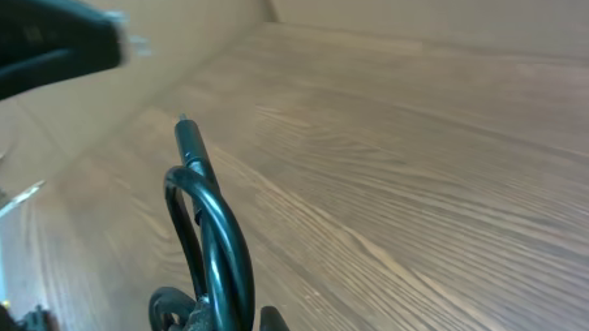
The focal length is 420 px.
Which one's further back, point x=484, y=4 or point x=584, y=138?
=> Point x=484, y=4
Pick the nearer of point x=392, y=256 and point x=258, y=73.
=> Point x=392, y=256
How far is point x=484, y=4 to point x=537, y=266?
=> 0.406 m
ok so point x=537, y=266 and point x=236, y=114, which one is further away from the camera in this shot
=> Point x=236, y=114
How far back from the lens is point x=18, y=265?
=> 0.698 m
Could you tell me how far apart point x=236, y=114 and point x=18, y=265 really are?
=> 0.479 m
how far apart point x=258, y=73 and point x=584, y=138
=> 0.596 m
